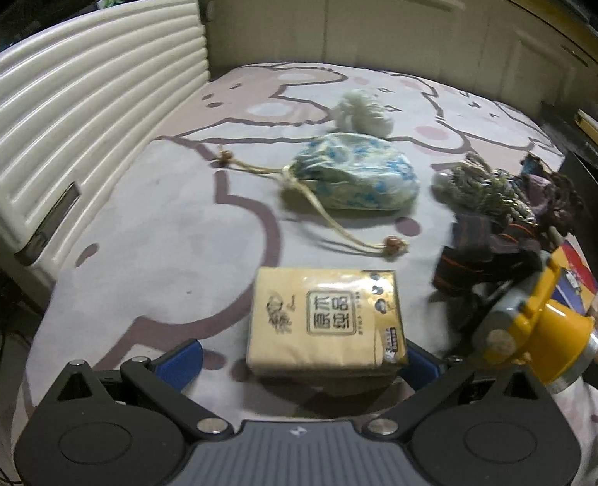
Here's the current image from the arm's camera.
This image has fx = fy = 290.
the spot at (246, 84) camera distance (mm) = 441
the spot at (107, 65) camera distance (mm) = 220
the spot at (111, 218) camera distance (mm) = 223
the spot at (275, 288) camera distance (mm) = 135
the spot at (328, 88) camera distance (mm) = 415
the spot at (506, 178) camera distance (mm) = 180
